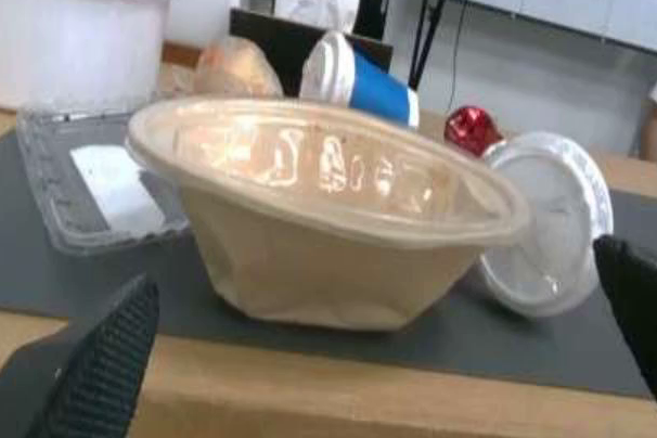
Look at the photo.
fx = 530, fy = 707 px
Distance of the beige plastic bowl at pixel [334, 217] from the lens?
Approximately 19.8 cm.
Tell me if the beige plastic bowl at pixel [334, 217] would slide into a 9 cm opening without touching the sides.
No.
